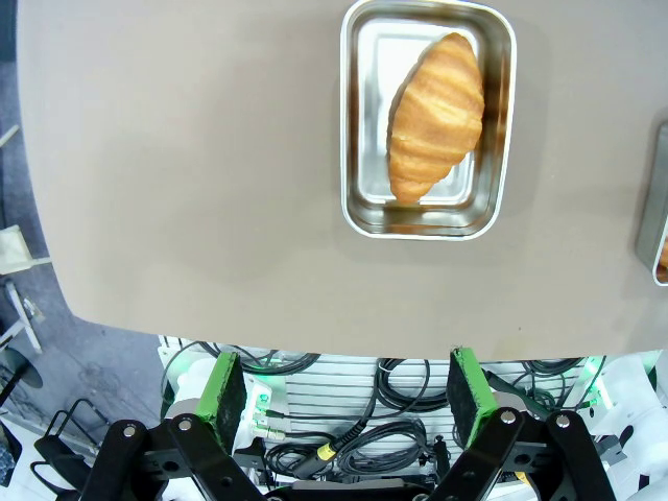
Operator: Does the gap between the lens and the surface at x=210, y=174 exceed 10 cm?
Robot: Yep
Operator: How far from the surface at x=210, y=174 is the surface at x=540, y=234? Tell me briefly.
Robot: approx 33.2 cm
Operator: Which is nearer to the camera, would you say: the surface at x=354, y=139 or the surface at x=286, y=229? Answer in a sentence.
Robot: The surface at x=354, y=139 is closer to the camera.
